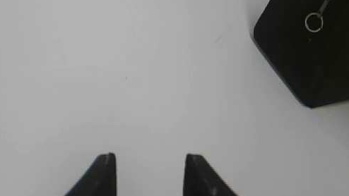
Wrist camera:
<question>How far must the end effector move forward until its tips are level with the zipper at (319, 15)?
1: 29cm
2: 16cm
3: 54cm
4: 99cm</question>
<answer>1</answer>
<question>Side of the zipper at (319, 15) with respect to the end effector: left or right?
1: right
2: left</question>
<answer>1</answer>
